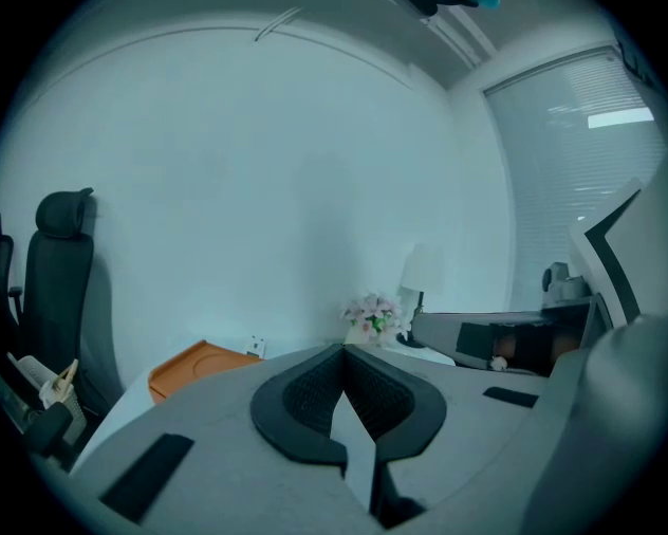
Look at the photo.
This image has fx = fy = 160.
Which is the more faraway one, pixel (341, 286) or pixel (239, 309)? Pixel (341, 286).
I'm trying to figure out if pixel (457, 227) or pixel (222, 293) is closer to the camera. Which? Pixel (222, 293).
What is the distance between the camera and pixel (293, 206)? A rough figure will do. 44 centimetres.
Check whether pixel (227, 224) lies at a greater depth than pixel (428, 140). No.
